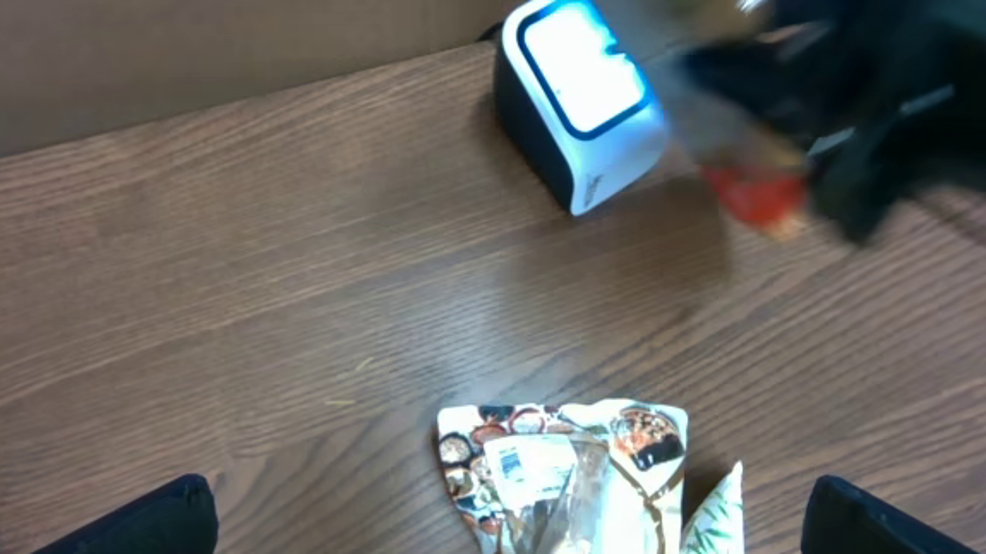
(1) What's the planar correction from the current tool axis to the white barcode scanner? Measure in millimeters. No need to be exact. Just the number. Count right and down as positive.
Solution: (50, -27)
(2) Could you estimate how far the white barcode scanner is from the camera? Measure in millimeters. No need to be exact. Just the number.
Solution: 349
